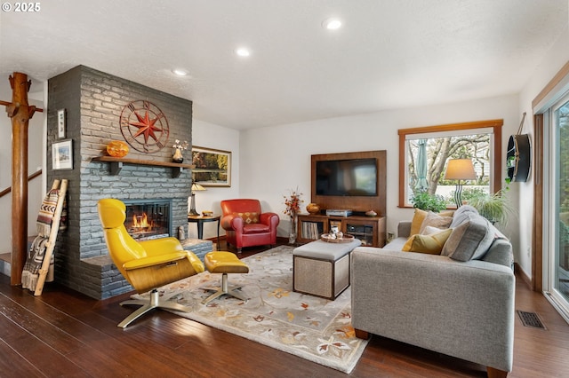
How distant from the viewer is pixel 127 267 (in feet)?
7.32

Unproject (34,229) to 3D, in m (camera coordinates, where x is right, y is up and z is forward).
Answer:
(-3.88, -0.63, 4.43)

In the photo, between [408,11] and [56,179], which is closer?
[408,11]

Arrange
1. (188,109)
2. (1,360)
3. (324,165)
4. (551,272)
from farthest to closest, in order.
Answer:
(324,165) > (188,109) > (551,272) > (1,360)

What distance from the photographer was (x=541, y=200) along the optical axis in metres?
2.98

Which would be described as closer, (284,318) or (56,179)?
(284,318)

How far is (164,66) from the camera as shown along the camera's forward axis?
3.16 metres

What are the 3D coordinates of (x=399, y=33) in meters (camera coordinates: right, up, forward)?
(0.98, 1.33, 2.44)

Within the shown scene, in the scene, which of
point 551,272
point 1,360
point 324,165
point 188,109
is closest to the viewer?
point 1,360

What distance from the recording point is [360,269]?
2.04m

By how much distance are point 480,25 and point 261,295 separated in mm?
3107

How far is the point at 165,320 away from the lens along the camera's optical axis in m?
2.42

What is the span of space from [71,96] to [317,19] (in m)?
2.87

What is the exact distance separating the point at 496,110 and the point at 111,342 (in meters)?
5.34

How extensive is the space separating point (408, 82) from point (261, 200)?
383 cm

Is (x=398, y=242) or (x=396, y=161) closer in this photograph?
(x=398, y=242)

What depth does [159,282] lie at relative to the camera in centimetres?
244

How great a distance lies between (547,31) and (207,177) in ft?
17.1

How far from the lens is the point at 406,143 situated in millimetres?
4875

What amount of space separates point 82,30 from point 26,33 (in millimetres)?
509

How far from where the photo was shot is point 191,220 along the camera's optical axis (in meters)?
4.72

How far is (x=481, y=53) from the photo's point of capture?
281cm

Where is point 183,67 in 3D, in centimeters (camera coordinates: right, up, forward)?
(-113, 136, 319)
